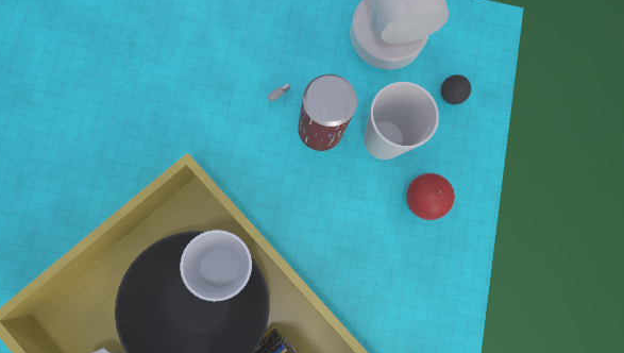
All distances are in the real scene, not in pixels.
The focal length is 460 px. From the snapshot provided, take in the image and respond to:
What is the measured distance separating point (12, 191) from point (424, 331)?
0.60 metres

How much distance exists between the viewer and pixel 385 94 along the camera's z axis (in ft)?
1.95

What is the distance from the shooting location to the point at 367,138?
0.64m

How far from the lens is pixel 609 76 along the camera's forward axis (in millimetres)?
1736

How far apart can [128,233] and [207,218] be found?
0.355ft

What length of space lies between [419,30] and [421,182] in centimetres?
19.9

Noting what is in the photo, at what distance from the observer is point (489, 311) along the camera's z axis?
4.987 feet

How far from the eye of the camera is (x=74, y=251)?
1.774 ft

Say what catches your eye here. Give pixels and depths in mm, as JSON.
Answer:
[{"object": "ball", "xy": [455, 89], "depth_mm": 662}, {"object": "cup", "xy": [400, 120], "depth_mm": 665}, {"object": "bowl", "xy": [185, 321], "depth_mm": 598}]

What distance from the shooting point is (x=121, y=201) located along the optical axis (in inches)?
24.84

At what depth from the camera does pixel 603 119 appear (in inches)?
66.84

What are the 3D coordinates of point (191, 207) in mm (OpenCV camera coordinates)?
(-166, 44, 634)

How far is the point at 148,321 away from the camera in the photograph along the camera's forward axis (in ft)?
1.90

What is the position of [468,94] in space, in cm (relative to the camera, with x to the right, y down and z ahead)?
(22.4, -11.7, 66.8)
